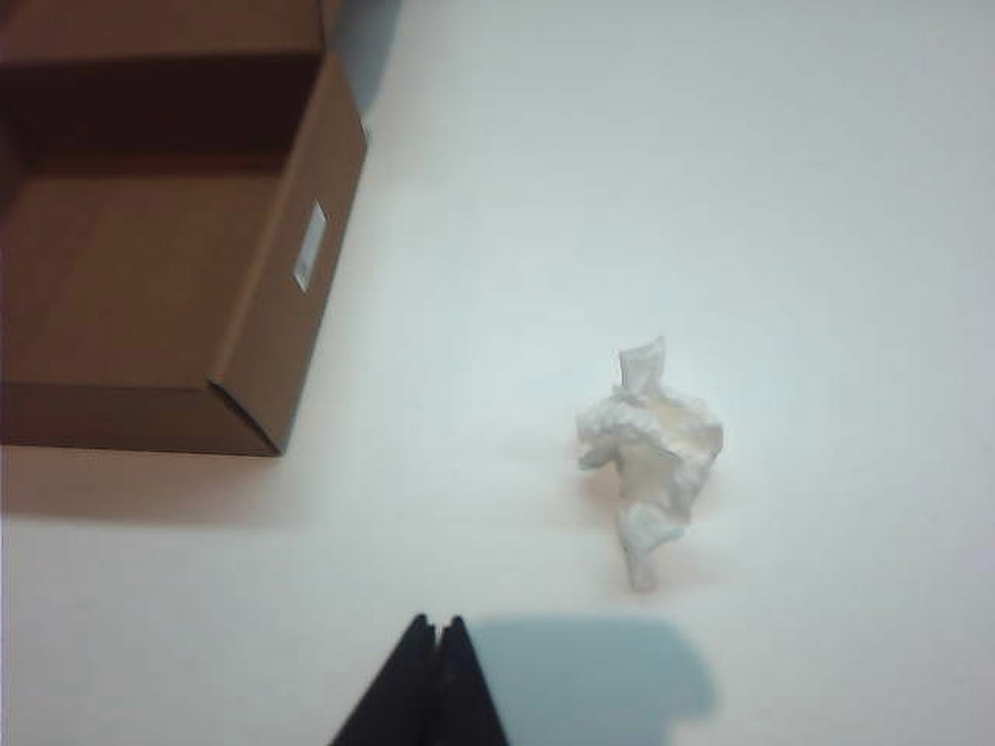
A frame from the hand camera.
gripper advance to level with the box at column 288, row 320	19.6 cm.
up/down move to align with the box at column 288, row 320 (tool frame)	5.4 cm down.
